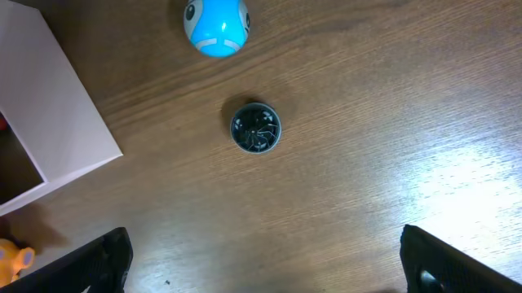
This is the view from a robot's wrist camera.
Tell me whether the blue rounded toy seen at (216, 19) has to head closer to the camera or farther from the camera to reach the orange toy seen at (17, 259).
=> farther
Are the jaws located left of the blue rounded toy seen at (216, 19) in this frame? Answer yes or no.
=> No
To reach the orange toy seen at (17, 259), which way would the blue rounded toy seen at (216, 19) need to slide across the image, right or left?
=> left
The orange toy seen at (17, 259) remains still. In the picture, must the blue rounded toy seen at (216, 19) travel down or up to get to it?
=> down
